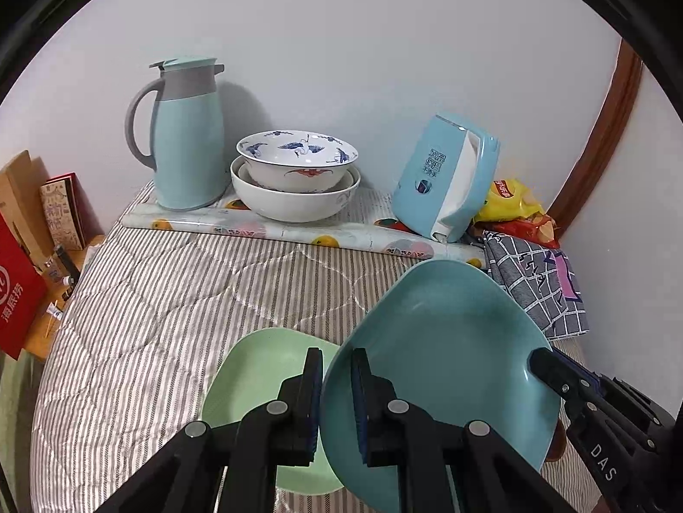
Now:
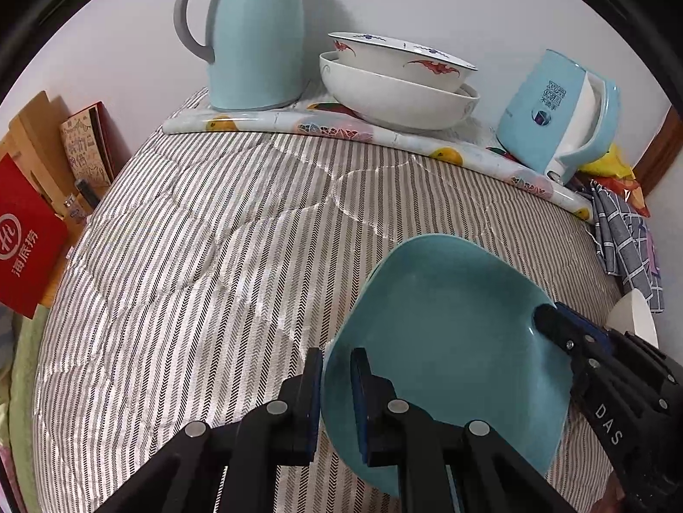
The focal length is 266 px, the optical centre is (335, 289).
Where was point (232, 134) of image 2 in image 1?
[170, 233]
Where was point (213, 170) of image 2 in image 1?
[156, 265]
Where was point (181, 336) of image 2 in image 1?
[138, 379]
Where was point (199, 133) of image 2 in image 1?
[148, 229]
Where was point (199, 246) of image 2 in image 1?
[148, 323]
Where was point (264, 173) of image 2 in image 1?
[188, 269]
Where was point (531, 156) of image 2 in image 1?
[417, 223]
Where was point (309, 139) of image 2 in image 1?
[222, 238]
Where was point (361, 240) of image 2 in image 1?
[245, 319]
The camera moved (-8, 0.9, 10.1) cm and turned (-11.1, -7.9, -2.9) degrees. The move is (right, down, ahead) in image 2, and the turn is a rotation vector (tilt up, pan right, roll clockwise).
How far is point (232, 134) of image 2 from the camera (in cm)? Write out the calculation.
Match in image 1: (170, 233)
Lens distortion: too large to triangulate
Estimated depth ~ 24.0 cm
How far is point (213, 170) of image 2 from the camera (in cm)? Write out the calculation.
Match in image 1: (156, 265)
Lens distortion: too large to triangulate
Estimated depth ~ 21.3 cm
